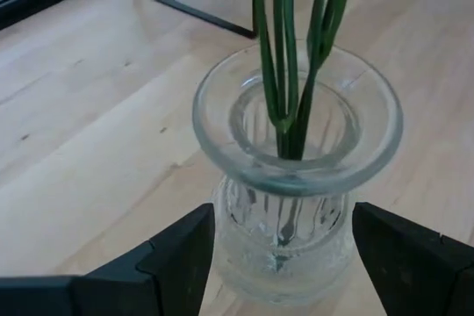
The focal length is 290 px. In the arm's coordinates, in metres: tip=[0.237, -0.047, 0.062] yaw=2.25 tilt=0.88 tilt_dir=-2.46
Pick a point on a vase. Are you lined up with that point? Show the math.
Vase: pixel (282, 238)
Going straight down, the gripper lands at: (270, 255)
Error right in the image ~ 0.007 m
Error up in the image ~ 0.011 m
Image right, in the arm's axes = (cos(yaw), sin(yaw)) = (cos(2.25), sin(2.25)) = (-0.628, 0.778)
Image up, in the arm's axes = (-sin(yaw), cos(yaw)) = (-0.778, -0.628)
Move = error right * image right + error up * image up = 0.007 * (-0.628, 0.778) + 0.011 * (-0.778, -0.628) = (-0.013, -0.001) m
Goal = tip + move = (0.237, -0.047) + (-0.013, -0.001) = (0.224, -0.048) m
Length of the move = sqrt((-0.013)**2 + (-0.001)**2) = 0.013 m
Lined up (within 0.02 m)? 0.013 < 0.02, so yes
